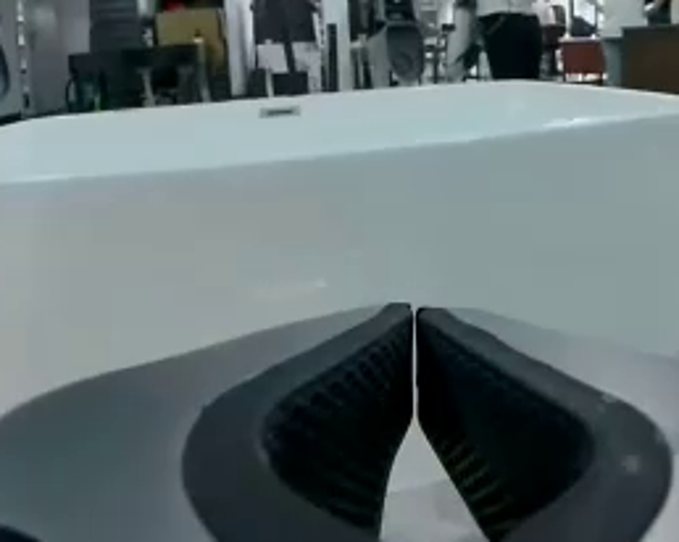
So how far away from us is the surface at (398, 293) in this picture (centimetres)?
The camera is separated from the surface at (398, 293) by 46.9 centimetres.
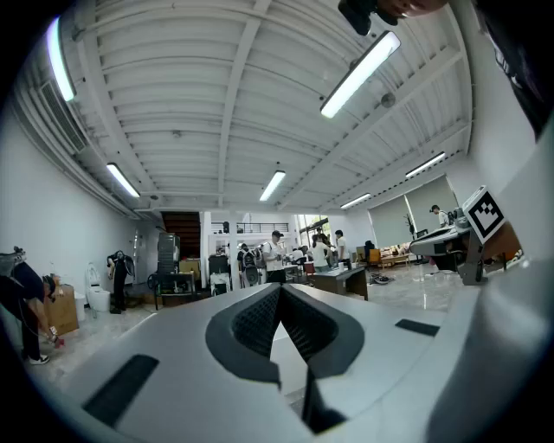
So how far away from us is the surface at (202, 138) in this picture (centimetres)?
The camera is separated from the surface at (202, 138) by 157.7 centimetres.
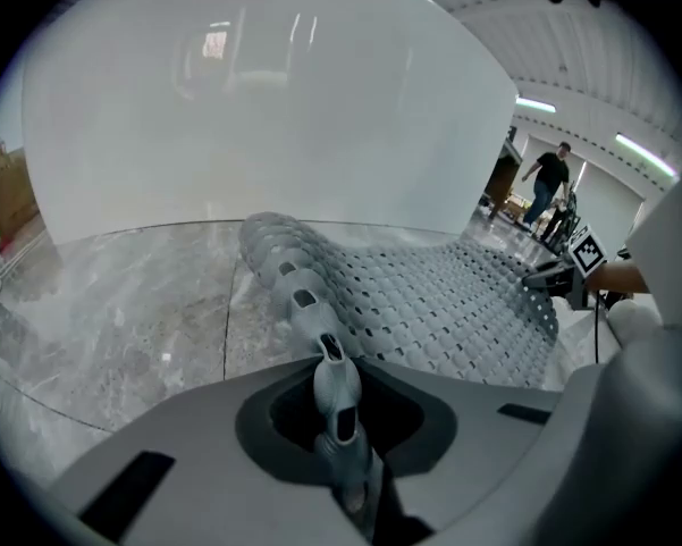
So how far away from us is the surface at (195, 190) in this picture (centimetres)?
The camera is separated from the surface at (195, 190) by 24.2 centimetres.
